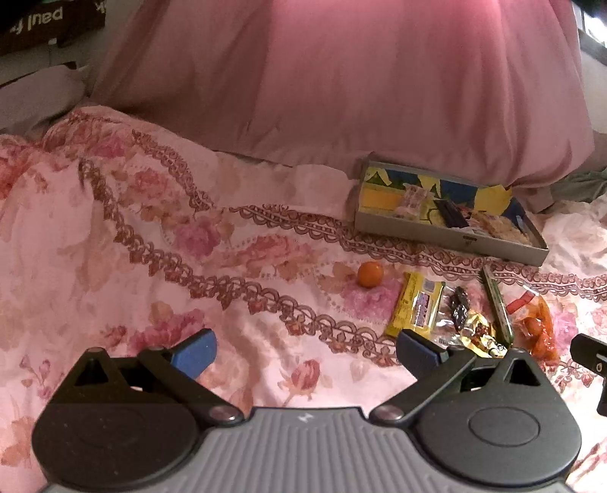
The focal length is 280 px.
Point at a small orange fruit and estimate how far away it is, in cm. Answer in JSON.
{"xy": [371, 274], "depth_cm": 34.5}
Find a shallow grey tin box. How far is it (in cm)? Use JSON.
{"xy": [447, 233], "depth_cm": 38.4}
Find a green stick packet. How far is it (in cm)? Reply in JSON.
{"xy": [497, 303], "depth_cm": 30.4}
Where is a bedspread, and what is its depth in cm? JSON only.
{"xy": [151, 235], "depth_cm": 40.8}
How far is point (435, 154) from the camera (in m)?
0.585
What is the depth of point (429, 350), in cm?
10.2
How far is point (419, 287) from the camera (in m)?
0.333
